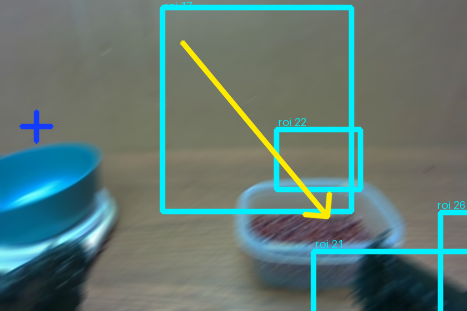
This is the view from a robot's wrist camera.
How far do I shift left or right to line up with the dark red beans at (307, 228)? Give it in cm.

I'd say 8.9 cm to the right.

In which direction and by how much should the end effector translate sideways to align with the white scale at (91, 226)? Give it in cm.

Close to 17.4 cm to the left.

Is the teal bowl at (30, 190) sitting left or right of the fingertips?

Left.

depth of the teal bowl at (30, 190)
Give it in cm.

I'd say 40.6 cm.

